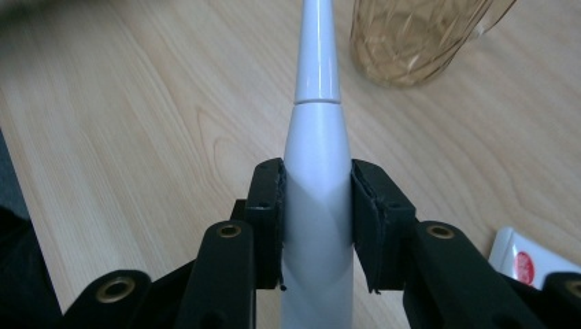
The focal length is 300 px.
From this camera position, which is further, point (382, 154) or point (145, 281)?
point (382, 154)

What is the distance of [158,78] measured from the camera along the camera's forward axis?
225mm

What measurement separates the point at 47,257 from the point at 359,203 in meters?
0.20

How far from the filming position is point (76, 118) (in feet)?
0.71

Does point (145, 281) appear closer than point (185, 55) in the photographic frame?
Yes

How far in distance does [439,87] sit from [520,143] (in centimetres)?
6.1

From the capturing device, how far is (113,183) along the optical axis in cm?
19.6

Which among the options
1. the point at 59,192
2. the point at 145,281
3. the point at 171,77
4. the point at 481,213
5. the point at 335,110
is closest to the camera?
the point at 145,281

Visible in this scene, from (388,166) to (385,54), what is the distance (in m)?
0.07

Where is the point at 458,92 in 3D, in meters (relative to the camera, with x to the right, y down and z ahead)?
(0.114, -0.049, 0.201)

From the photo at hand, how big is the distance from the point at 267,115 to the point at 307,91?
0.355ft

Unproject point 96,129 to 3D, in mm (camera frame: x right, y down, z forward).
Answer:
(-139, -25, 212)

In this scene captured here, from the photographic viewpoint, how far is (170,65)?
229 mm

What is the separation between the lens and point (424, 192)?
7.02 inches

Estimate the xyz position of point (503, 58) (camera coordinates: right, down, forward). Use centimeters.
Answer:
(15.0, -7.5, 20.8)

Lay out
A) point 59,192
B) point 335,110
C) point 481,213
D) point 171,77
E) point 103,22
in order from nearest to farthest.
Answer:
point 335,110 → point 481,213 → point 59,192 → point 171,77 → point 103,22

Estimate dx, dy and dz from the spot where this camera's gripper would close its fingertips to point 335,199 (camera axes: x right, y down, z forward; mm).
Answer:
(5, 4, -19)

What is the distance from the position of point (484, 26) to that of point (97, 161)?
286 mm

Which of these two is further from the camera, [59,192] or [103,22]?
[103,22]

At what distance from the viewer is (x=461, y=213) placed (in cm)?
17.2

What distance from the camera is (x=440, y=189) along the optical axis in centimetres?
17.8

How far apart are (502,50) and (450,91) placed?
0.175 ft

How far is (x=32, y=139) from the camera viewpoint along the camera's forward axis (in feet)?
0.70

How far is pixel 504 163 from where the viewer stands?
181 millimetres

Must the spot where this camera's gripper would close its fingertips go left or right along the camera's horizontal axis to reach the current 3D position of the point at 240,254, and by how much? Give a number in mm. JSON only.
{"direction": "left", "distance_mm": 19}

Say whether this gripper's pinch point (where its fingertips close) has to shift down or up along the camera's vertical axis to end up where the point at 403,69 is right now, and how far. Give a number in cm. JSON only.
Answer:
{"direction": "up", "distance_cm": 6.8}

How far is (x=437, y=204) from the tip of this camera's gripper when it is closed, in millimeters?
102
